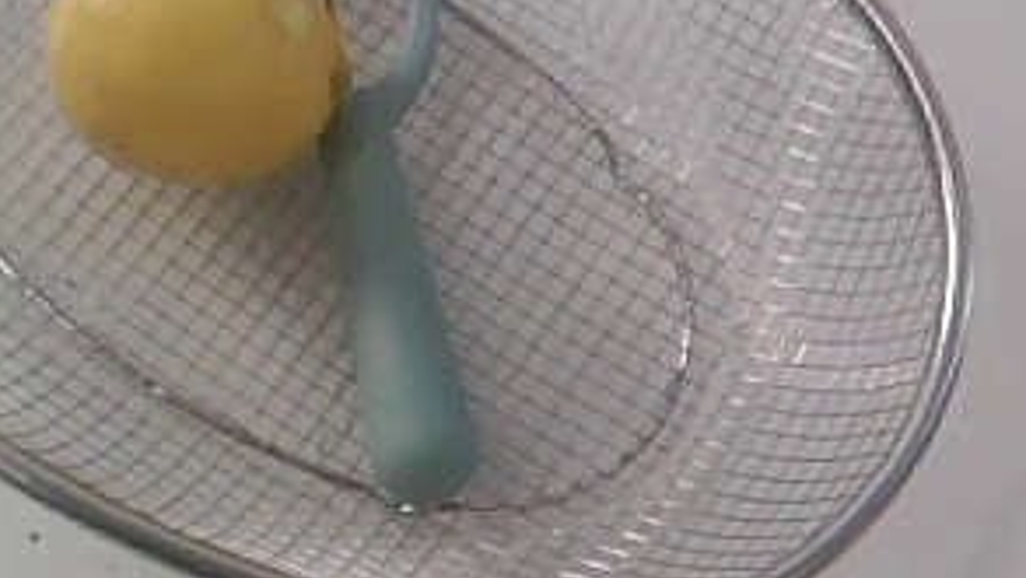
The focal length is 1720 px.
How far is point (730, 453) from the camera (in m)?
0.406
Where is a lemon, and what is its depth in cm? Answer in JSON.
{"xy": [190, 40], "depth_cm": 36.0}
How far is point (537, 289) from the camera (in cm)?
41.8
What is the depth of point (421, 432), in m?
0.375
